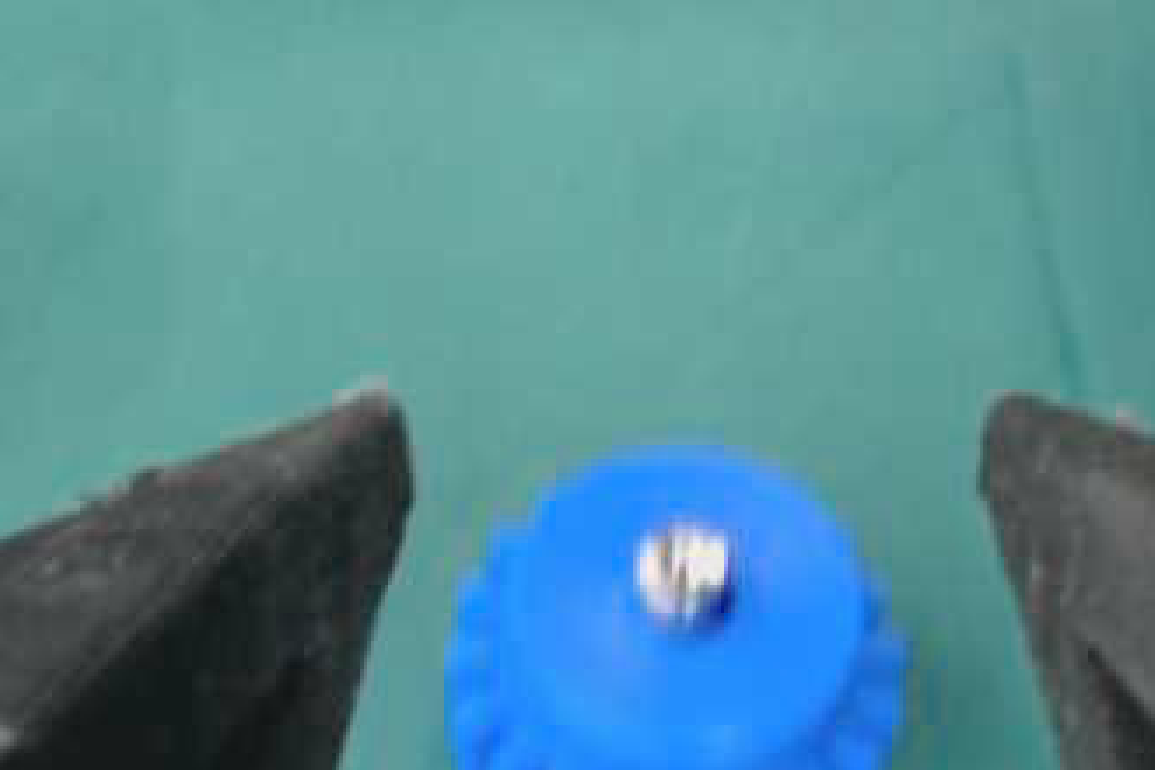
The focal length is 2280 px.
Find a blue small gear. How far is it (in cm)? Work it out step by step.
Position in the image: (673, 673)
Endpoints: (449, 694), (901, 694)
Size in pixels = 901 − 449 = 452 px
True size ≈ 6.3 cm
Depth = focal length × true size / size in pixels = 2280 × 6.3 / 452 = 31.8 cm
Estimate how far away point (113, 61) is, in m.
0.413
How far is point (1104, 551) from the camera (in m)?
0.127
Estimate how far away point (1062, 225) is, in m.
0.411
